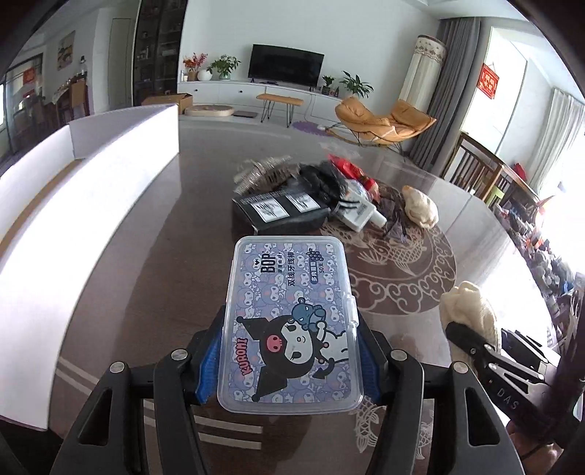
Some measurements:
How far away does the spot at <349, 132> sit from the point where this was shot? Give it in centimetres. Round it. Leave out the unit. 212
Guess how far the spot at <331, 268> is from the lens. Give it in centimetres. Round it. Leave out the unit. 11
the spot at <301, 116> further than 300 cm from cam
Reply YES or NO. NO
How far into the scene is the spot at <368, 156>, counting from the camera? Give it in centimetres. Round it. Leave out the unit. 55
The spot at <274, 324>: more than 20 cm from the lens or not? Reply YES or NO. NO
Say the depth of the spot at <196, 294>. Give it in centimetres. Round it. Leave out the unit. 20
